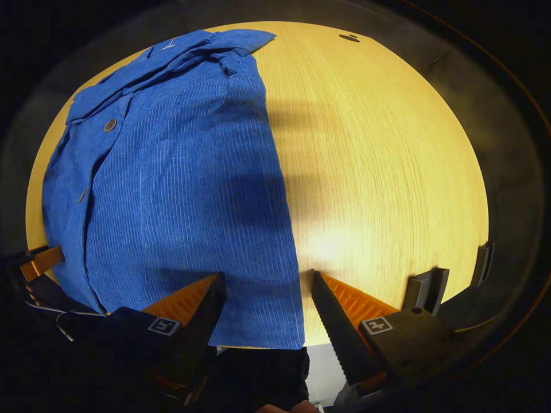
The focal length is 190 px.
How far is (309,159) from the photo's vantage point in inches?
5.93

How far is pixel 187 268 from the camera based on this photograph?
0.121 m

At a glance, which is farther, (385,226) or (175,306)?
(385,226)

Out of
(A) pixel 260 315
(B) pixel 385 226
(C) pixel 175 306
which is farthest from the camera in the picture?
(B) pixel 385 226

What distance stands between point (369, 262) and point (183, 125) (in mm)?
216

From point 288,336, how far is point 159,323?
105 millimetres

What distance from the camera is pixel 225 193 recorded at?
133mm

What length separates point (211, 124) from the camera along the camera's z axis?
14.1 centimetres

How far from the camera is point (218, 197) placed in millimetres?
132

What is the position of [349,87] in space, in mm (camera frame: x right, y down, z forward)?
(96, -171, 171)

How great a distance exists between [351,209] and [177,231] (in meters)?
0.140

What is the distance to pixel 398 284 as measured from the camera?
0.133 meters

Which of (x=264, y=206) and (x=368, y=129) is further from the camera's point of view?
(x=368, y=129)

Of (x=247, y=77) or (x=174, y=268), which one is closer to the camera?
(x=174, y=268)

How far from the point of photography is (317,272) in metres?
0.132

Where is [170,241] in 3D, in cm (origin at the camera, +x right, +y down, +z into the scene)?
(-8.1, 3.0, 12.3)

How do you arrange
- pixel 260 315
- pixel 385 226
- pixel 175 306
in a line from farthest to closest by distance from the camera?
pixel 385 226
pixel 260 315
pixel 175 306

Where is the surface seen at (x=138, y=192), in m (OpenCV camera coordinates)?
(-0.117, -0.015, 0.126)

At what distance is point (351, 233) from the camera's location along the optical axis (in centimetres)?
14.1

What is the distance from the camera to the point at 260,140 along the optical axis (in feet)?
0.467

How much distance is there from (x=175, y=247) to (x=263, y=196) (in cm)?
8.1

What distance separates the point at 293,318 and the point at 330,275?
50 millimetres

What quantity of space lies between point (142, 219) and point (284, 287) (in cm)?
13.1
